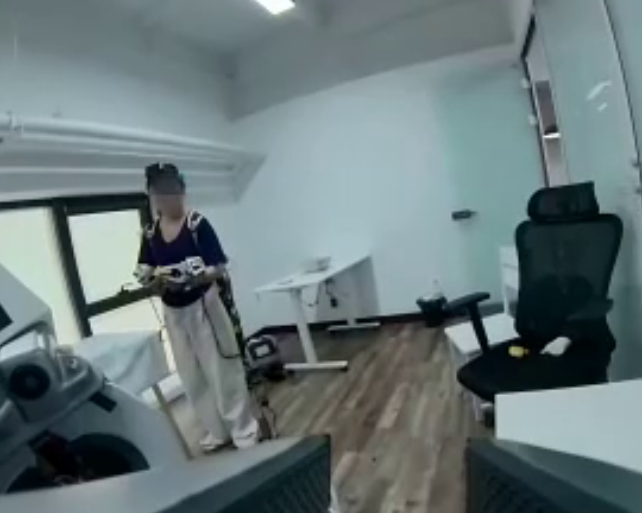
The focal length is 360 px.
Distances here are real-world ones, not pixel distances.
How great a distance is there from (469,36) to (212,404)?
137.13 inches

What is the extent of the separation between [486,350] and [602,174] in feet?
3.115

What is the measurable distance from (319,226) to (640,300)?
2.940 metres

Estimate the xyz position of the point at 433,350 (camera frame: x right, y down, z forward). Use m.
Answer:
(0.872, 0.751, 2.694)

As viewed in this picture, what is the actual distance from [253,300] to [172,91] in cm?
228.7

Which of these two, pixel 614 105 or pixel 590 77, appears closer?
pixel 614 105

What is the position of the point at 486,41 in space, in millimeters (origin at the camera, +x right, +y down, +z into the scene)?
(1380, -1940, 2691)

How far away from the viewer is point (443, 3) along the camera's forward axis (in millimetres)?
2799

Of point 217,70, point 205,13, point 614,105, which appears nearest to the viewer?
point 614,105

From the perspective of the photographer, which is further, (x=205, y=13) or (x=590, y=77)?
(x=205, y=13)

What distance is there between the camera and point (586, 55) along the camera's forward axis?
45.44 inches

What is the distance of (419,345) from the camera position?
2.847m

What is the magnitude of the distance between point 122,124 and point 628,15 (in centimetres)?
323.1

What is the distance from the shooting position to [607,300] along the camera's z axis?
94.2cm

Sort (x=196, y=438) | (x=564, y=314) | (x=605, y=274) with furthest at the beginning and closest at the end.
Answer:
(x=196, y=438), (x=564, y=314), (x=605, y=274)

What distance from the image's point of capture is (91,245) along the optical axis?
110.83 inches

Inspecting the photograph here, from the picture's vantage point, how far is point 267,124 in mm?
3748

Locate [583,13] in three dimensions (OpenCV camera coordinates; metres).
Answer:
(1.016, -1.026, 1.056)

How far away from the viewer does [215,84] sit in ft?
12.238

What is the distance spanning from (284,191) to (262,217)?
1.256 feet

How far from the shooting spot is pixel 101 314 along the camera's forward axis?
2804 millimetres

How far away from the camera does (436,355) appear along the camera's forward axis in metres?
2.583
